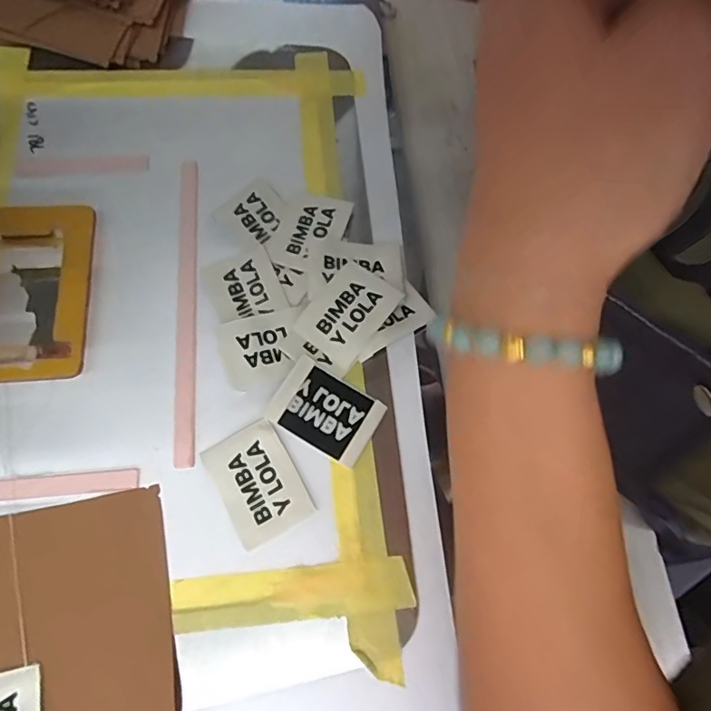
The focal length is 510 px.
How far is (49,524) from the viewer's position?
25.6cm

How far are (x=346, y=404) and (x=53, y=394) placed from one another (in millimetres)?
158

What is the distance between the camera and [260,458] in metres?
0.272

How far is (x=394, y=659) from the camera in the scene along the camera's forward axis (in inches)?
9.68

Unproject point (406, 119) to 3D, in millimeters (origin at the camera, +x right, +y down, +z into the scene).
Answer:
(38, -177, 380)

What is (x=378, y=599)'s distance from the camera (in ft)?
0.828

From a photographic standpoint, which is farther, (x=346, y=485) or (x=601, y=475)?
(x=346, y=485)

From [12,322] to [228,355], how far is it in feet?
0.412

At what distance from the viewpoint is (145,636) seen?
241 millimetres

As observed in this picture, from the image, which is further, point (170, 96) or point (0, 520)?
point (170, 96)

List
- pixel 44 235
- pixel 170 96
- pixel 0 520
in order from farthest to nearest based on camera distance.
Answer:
1. pixel 170 96
2. pixel 44 235
3. pixel 0 520

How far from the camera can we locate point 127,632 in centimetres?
24.1

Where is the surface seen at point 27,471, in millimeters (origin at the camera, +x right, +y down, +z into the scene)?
(-171, 60, 263)

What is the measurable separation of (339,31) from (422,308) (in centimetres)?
24.3

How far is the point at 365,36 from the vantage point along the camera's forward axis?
15.18 inches

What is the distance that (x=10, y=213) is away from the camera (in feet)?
0.950

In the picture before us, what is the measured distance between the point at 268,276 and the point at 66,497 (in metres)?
0.162

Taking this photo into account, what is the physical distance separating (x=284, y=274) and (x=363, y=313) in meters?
0.056

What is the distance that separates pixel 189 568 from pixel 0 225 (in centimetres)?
21.7

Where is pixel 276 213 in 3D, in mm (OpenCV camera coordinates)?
(-51, -90, 322)

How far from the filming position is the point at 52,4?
0.350 meters

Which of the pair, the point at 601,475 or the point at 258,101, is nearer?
the point at 601,475

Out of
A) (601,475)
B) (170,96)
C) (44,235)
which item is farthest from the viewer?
(170,96)
